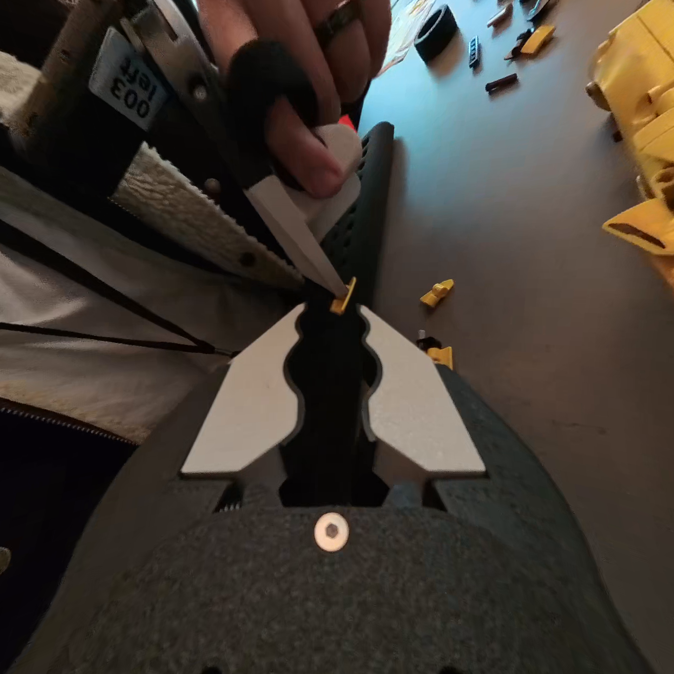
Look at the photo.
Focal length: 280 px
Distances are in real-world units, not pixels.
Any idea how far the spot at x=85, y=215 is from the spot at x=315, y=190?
~22.5 centimeters
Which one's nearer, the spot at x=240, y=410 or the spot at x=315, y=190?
the spot at x=240, y=410
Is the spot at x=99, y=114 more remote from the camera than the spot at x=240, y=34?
yes
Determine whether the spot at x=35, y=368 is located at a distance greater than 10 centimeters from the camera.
yes
